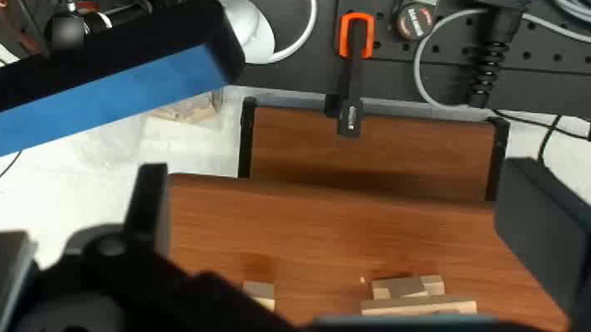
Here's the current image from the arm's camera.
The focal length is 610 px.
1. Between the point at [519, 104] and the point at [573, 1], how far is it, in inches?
3.8 inches.
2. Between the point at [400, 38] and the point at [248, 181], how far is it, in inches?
7.4 inches.
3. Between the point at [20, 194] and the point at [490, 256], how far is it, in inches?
45.2 inches.
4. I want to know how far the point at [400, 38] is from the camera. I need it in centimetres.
54.4 centimetres.
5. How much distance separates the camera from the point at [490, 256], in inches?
22.6 inches.
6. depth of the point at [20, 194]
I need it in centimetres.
138.0 centimetres.
